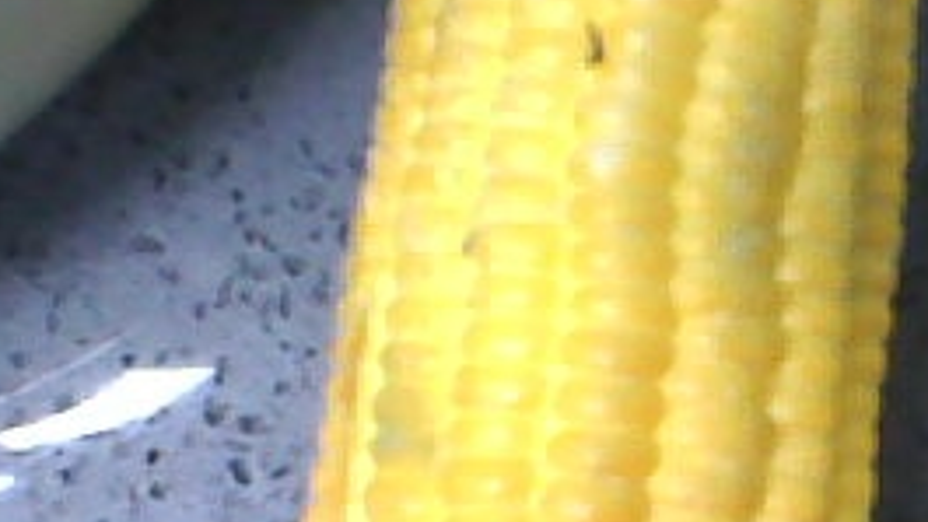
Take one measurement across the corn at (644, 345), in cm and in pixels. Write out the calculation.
Real size ≈ 4.6 cm
Opposite edges: (344, 311), (880, 372)
Apparent size = √((880 - 344)² + (372 - 311)²) = 539 px
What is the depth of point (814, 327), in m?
0.137
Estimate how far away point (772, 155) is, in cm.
13.6
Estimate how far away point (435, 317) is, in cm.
13.9
